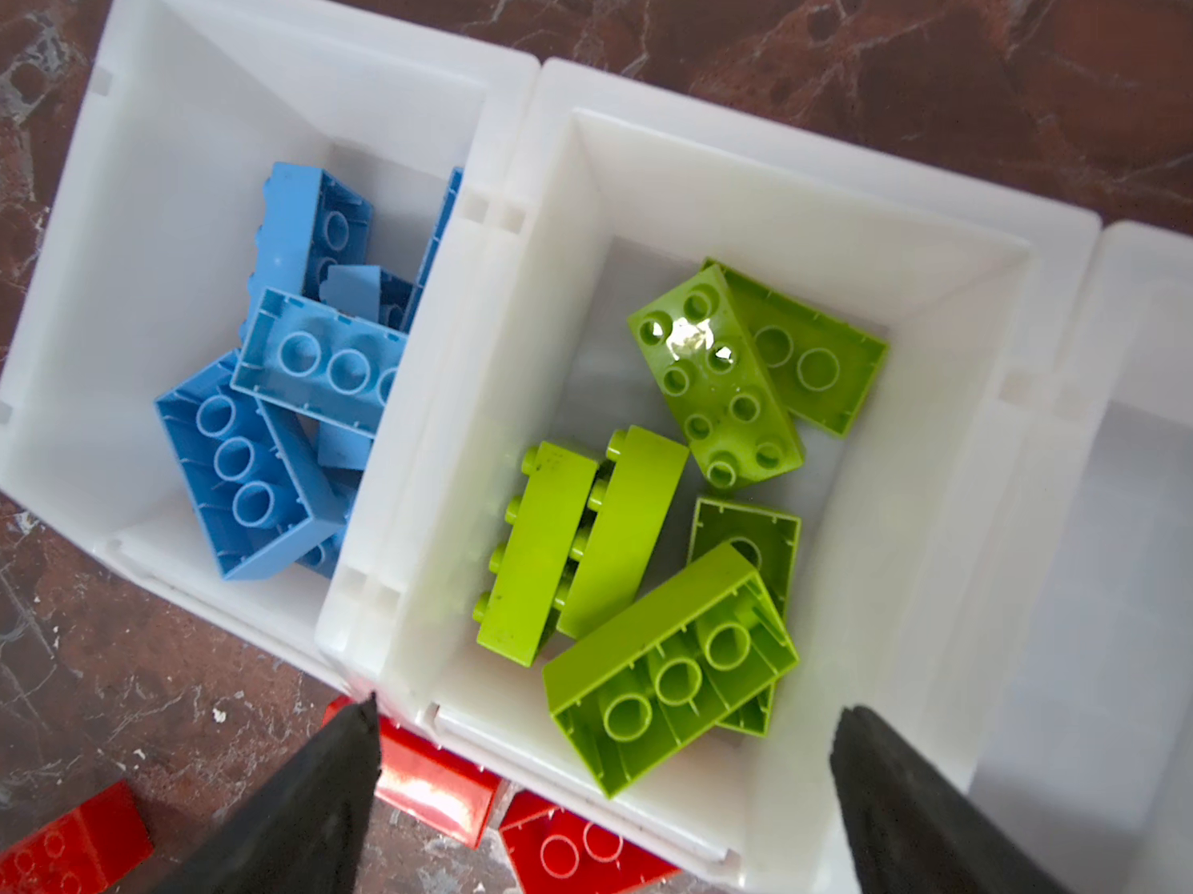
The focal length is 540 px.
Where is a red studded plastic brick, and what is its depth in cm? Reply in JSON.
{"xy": [435, 786], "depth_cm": 17.6}
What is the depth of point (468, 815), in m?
0.174
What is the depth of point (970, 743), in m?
0.107
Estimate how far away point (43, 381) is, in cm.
14.9
